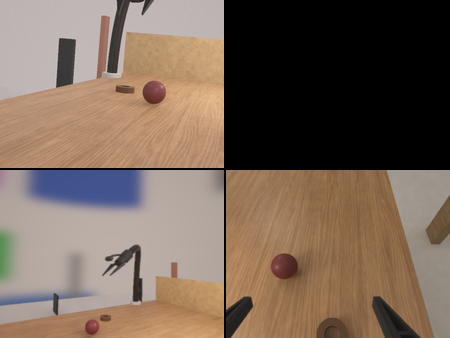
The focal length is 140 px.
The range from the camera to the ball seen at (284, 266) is 334 mm.
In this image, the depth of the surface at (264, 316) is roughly 330 mm.
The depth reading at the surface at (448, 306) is 1183 mm.
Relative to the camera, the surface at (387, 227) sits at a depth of 469 mm.
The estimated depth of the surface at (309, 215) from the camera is 516 mm.
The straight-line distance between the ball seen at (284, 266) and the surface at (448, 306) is 1370 mm.
